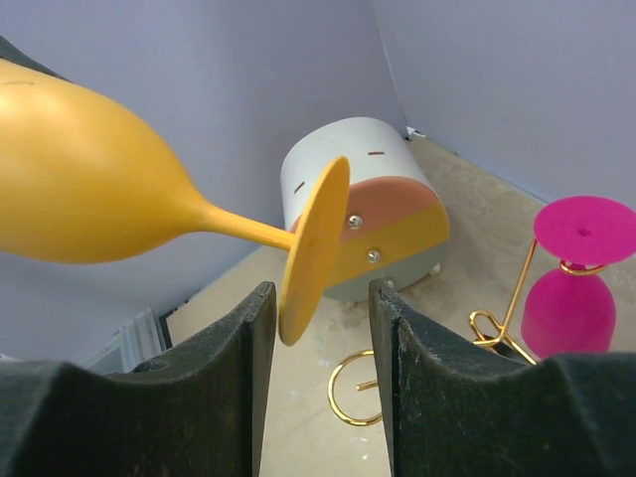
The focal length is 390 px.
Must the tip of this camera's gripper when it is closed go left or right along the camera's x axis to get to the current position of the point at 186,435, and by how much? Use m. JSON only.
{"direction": "left", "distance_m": 0.020}

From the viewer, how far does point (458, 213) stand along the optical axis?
2.353 feet

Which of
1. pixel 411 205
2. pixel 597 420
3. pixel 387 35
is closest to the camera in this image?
pixel 597 420

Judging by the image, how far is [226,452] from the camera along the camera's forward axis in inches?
2.91

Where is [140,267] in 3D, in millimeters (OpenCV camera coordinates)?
(-386, 50, 814)

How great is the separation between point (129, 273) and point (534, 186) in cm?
80.0

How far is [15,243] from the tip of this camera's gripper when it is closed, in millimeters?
123

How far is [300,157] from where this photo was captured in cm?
58.6

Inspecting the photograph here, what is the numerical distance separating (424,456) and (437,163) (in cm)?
80.4

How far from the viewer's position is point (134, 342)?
0.84m

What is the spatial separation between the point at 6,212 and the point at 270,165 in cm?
70.2

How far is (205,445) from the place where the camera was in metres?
0.07

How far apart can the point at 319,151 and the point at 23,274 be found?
597mm

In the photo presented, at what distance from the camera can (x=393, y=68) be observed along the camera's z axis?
0.83m

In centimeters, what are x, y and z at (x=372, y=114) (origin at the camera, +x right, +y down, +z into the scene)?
(10.7, -29.1, 87.8)

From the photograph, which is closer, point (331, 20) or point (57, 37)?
point (57, 37)

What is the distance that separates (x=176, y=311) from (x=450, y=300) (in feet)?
1.92

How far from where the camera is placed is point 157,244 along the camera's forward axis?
0.17m

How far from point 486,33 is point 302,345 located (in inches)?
22.25

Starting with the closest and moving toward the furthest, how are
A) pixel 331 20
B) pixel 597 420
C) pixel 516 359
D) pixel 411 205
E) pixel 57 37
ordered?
pixel 597 420
pixel 516 359
pixel 411 205
pixel 57 37
pixel 331 20

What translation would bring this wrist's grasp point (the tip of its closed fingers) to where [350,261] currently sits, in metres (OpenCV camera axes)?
(0.038, 0.011, 0.420)

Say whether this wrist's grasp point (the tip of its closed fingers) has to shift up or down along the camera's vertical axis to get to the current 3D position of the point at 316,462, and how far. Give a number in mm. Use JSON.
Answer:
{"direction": "down", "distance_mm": 293}

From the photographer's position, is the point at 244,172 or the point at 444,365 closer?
the point at 444,365

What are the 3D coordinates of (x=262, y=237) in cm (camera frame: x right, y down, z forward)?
(-2.5, -0.3, 15.5)

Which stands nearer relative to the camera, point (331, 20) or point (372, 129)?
point (372, 129)

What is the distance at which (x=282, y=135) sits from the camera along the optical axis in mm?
803

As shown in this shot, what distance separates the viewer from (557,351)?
1.239 feet
